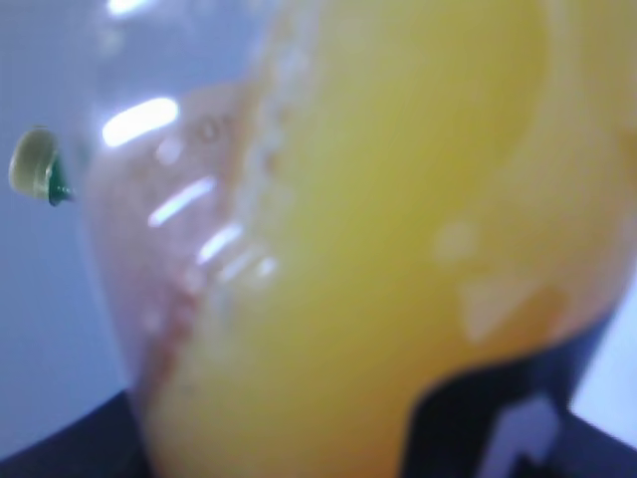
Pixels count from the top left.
From this vantage point, how far off is pixel (119, 447) in centimetres? Answer in a sentence. Answer: Looking through the camera, pixel (119, 447) is about 6.7 centimetres away.
Which is the more faraway one, pixel (45, 179) or pixel (124, 459)? Answer in a sentence. Answer: Checking pixel (45, 179) against pixel (124, 459), the farther from the camera turns out to be pixel (45, 179).
If I'm looking through this camera, how far away is pixel (549, 453) in centimetres? Answer in a sentence. Answer: In this image, the depth of pixel (549, 453) is roughly 6.7 centimetres.
